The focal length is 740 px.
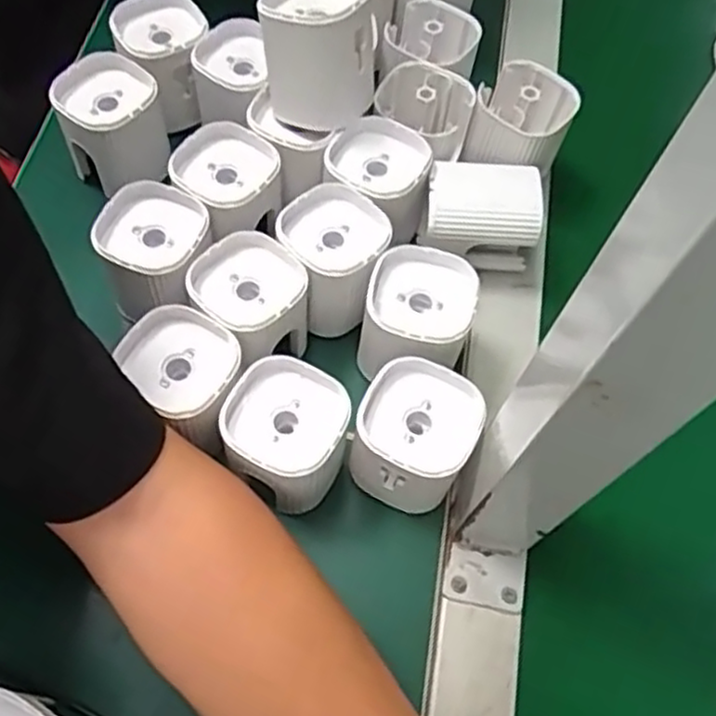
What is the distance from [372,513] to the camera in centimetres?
38.3

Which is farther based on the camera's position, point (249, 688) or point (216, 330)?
point (216, 330)

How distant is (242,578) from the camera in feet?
0.99

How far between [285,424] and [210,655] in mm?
106

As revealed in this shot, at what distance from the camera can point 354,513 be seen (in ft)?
1.26

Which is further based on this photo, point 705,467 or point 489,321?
point 705,467

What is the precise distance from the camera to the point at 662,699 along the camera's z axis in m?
0.38

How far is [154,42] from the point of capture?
46.6 cm

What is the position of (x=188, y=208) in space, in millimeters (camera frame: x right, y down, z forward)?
(-91, -81, 396)

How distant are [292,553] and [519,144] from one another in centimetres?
27.6

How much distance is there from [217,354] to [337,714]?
170 mm

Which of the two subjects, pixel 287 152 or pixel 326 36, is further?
pixel 287 152

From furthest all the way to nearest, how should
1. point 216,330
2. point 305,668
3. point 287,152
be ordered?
point 287,152
point 216,330
point 305,668

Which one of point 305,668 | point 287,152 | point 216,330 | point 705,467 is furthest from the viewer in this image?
point 705,467

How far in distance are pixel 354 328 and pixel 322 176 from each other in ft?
0.28

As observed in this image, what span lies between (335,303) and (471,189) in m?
0.10

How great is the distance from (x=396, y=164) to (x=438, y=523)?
0.662 ft

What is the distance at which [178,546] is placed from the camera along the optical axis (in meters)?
0.30

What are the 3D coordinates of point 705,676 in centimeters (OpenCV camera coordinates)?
(17.7, 16.3, 38.2)

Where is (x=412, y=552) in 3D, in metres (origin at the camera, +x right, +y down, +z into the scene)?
(0.027, 0.098, 0.370)

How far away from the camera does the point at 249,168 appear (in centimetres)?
41.5

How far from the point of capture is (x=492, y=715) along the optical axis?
345 mm

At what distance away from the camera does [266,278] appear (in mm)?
382
